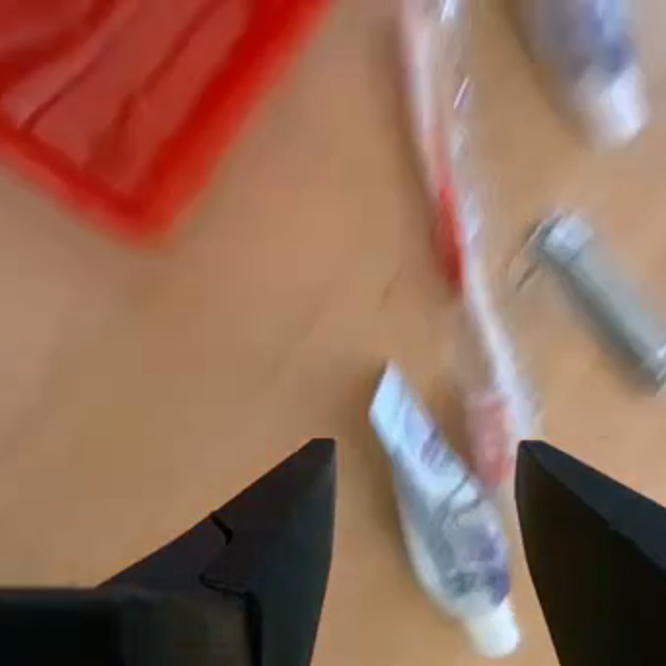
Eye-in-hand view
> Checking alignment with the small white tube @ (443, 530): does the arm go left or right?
right
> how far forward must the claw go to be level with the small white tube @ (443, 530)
7.3 cm
